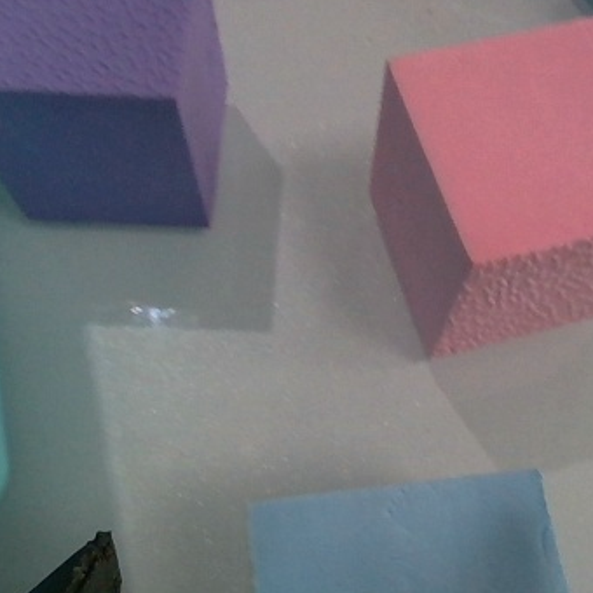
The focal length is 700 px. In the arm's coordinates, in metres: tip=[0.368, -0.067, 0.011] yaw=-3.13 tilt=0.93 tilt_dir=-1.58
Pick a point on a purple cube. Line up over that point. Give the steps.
Purple cube: at (86, 82)
Where the gripper would land: (359, 563)
Error right in the image ≈ -0.067 m
Error up in the image ≈ 0.113 m
Image right, in the arm's axes = (cos(yaw), sin(yaw)) = (cos(-3.13), sin(-3.13)) = (-1.000, -0.012)
Image up, in the arm's axes = (-sin(yaw), cos(yaw)) = (0.012, -1.000)
Move = error right · image right + error up · image up = -0.067 · (-1.000, -0.012) + 0.113 · (0.012, -1.000) = (0.068, -0.112) m
Goal = tip + move = (0.368, -0.067) + (0.068, -0.112) = (0.436, -0.179) m
Distance to move = √(0.068² + (-0.112)²) = 0.131 m
Lined up before the move (within 0.02 m)? 0.131 ≥ 0.02, so no
